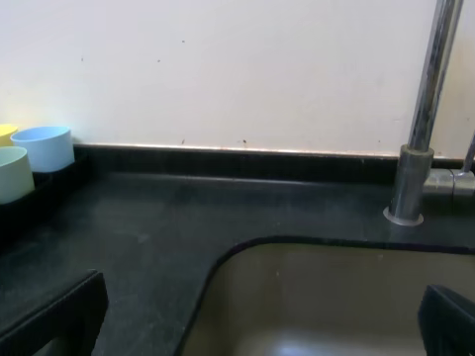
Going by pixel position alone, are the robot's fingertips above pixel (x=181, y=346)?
Yes
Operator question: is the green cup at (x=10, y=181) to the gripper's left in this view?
Yes
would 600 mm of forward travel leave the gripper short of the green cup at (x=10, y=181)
No
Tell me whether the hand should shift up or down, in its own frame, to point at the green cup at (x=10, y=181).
Down
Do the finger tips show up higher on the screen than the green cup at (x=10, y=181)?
No
